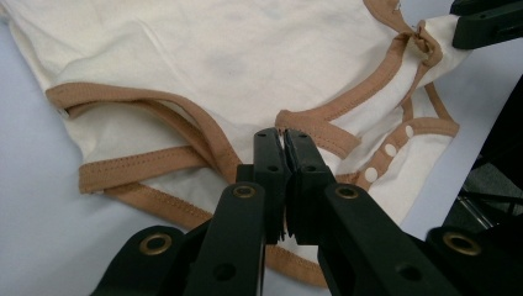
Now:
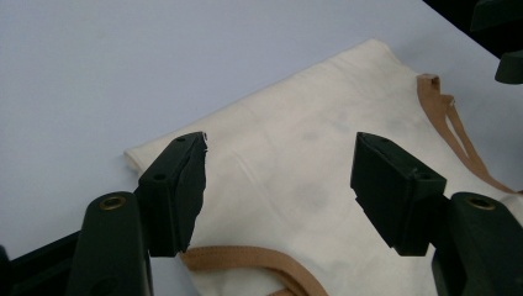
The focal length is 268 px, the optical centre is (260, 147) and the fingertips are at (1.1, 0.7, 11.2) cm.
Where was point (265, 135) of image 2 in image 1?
[180, 8]
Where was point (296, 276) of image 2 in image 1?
[195, 118]
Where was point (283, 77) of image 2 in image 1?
out of view
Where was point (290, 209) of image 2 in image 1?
[199, 74]
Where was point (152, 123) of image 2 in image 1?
out of view
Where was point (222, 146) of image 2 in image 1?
[124, 11]
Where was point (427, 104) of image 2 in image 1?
[370, 2]
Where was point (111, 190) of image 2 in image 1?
out of view
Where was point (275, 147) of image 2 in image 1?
[190, 21]
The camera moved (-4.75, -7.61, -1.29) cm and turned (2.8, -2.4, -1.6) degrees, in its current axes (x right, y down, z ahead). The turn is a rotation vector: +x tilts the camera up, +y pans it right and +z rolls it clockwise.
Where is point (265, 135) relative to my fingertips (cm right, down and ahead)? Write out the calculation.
Match in image 1: (180, 8)
Lens distortion: small
With the camera's turn undone = (180, 8) rotated by (-2.8, 2.4, 1.6) degrees = (197, 24)
Shift in y = 24 − 135 = -111 px
Pixels from centre = 24 − 147 = -123 px
Depth = (focal length × move down − pixels from centre × move ahead) / shift = (268 × (-7.61) − (-123) × (-1.29)) / (-111) = (-2039.48 − 158.67) / (-111) = -2198.15 / (-111) = 19.8 cm
Right of the camera = (x − centre x) × depth / focal length = (265 − 260) × 19.8 / 268 = 0.4 cm
Down from the camera = (y − centre y) × depth / focal length = (135 − 147) × 19.8 / 268 = -0.9 cm
From the fingertips = (right, down, depth) − fingertips = (0.4, -0.9, 19.8) − (1.1, 0.7, 11.2) = (-0.7, -1.6, 8.6) cm
Would the fingertips close on that exact spot? no
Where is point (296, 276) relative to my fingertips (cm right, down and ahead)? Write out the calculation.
Match in image 1: (195, 118)
Lens distortion: small
With the camera's turn undone = (195, 118) rotated by (-2.8, 2.4, 1.6) degrees = (208, 130)
Shift in y = 130 − 276 = -146 px
Pixels from centre = 130 − 147 = -17 px
Depth = (focal length × move down − pixels from centre × move ahead) / shift = (268 × (-7.61) − (-17) × (-1.29)) / (-146) = (-2039.48 − 21.93) / (-146) = -2061.41 / (-146) = 14.1 cm
Right of the camera = (x − centre x) × depth / focal length = (296 − 260) × 14.1 / 268 = 1.9 cm
Down from the camera = (y − centre y) × depth / focal length = (276 − 147) × 14.1 / 268 = 6.8 cm
From the fingertips = (right, down, depth) − fingertips = (1.9, 6.8, 14.1) − (1.1, 0.7, 11.2) = (0.8, 6.1, 2.9) cm
Would the fingertips close on that exact spot? no
